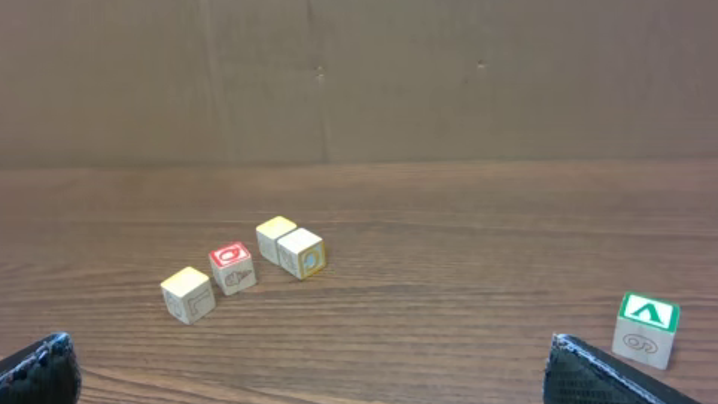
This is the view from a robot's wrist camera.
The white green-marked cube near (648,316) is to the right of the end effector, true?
Yes.
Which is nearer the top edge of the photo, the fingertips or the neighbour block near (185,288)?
The neighbour block near (185,288).
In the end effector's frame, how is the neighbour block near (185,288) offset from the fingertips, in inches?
Left: 3.9 in, down: 6.4 in, forward: 9.5 in.
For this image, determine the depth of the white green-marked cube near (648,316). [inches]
11.3 in.
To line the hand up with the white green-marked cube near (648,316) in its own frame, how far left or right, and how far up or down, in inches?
Right: 8.0 in, down: 4.7 in.
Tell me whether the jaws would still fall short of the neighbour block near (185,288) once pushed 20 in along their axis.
No.
